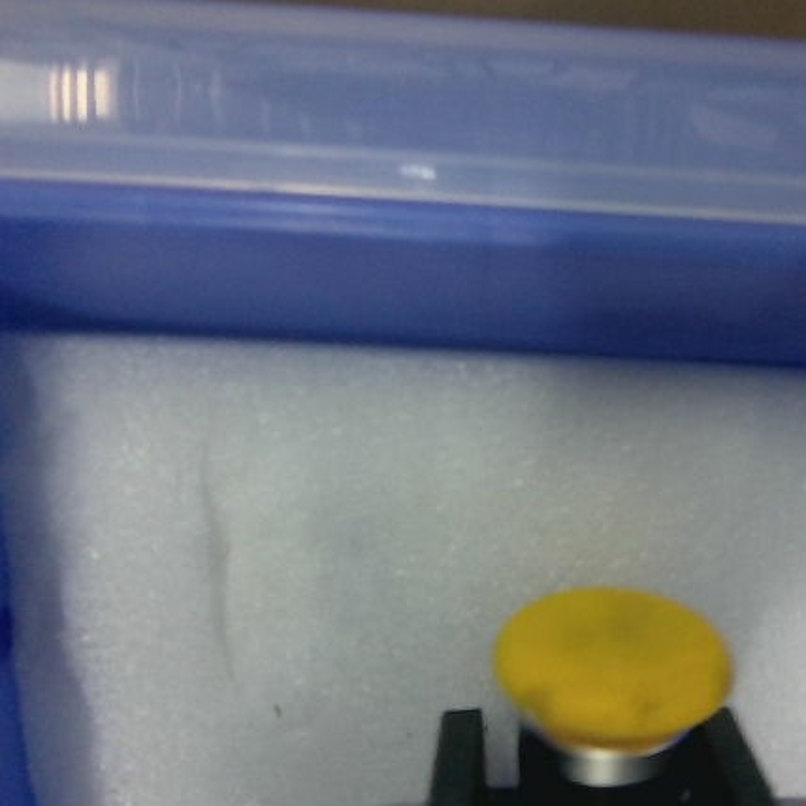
The yellow-capped button at 607,667 is approximately 4 cm in width.
The z-distance from the camera to the yellow-capped button at 607,667 is 15 cm.
Measured from the camera, the bin at 132,162 is 11 cm away.
